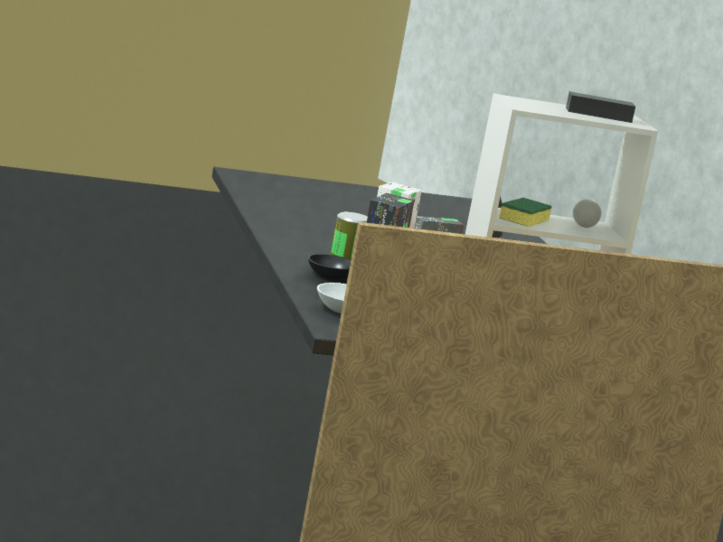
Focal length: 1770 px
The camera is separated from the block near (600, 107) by 3.40m.
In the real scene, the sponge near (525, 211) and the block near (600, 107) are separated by 0.25m, point to point.
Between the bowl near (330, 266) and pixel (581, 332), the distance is 0.75m.
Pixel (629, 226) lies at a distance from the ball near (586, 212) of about 0.09m.
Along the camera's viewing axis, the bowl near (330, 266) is 3.74m out.
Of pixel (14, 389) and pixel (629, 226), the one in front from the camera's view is pixel (629, 226).
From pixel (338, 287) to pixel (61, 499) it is 1.41m.
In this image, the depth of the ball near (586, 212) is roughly 3.46m.
